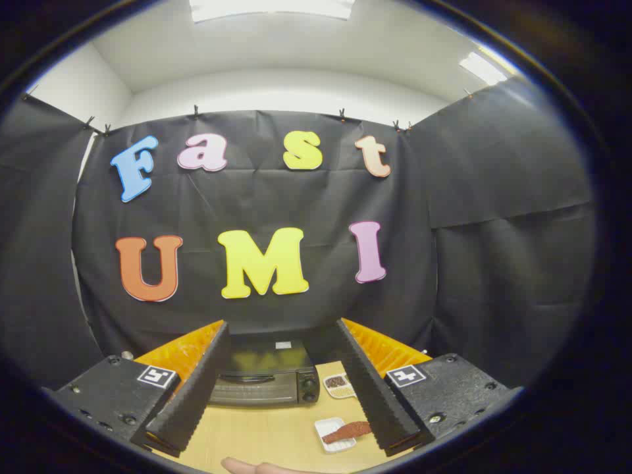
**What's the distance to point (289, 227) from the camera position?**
Approximately 880 millimeters.

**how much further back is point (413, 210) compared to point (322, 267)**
Approximately 172 millimeters.

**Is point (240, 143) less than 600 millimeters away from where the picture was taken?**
No.

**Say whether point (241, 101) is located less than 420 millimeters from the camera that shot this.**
No.

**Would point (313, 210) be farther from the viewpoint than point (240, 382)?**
Yes.

